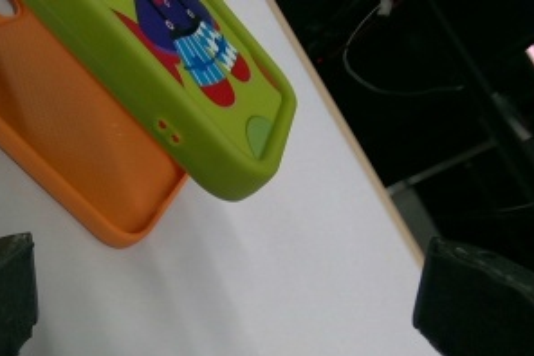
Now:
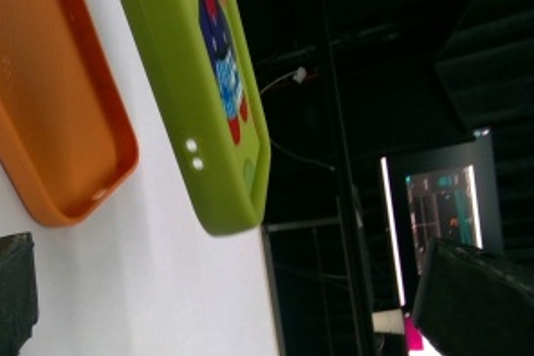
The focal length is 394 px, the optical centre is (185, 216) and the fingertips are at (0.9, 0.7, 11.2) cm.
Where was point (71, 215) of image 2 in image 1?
[136, 231]
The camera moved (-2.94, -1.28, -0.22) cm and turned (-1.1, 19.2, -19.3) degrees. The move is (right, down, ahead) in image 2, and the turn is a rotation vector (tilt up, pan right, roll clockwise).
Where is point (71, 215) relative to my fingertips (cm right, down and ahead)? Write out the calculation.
In image 1: (136, 231)
Lens distortion: small
Without the rotation = (136, 231) rotated by (1.1, -19.2, 19.3) degrees = (-8, 182)
Disparity in x = -8 - 71 = -79 px
Pixels from centre = -8 - 185 = -193 px
Depth = (focal length * move right - pixels from centre * move ahead) / disparity = (394 * (-2.94) - (-193) * (-0.22)) / (-79) = (-1158.36 - 42.46) / (-79) = -1200.82 / (-79) = 15.2 cm
Right of the camera = (x - centre x) * depth / focal length = (71 - 185) * 15.2 / 394 = -4.4 cm
Down from the camera = (y - centre y) * depth / focal length = (215 - 216) * 15.2 / 394 = 0.0 cm
From the fingertips = (right, down, depth) - fingertips = (-4.4, 0.0, 15.2) - (0.9, 0.7, 11.2) = (-5.3, -0.7, 4.0) cm
Between the fingers? no
